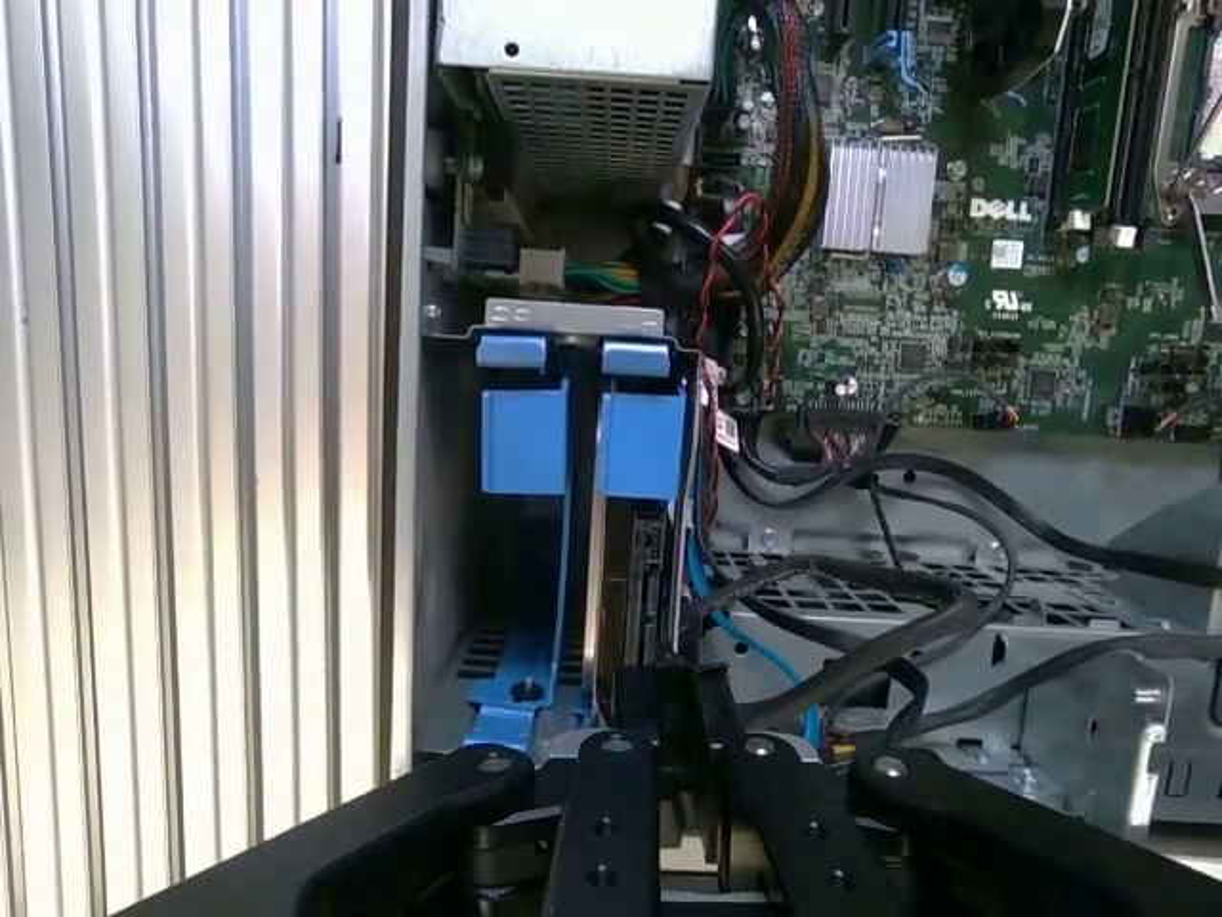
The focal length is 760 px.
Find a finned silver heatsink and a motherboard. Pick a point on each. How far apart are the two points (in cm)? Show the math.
Finned silver heatsink: at (884, 182), depth ≈ 30.6 cm
Motherboard: at (1083, 319), depth ≈ 32.2 cm
Difference in the image plane ≈ 10.6 cm
Depth difference = 32.2 - 30.6 = 1.6 cm
Total distance = √(difference in the image plane² + depth difference²) = √(10.6² + 1.6²) = 10.7 cm
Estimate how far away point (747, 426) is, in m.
0.33
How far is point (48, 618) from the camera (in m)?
0.35
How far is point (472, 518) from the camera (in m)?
0.27
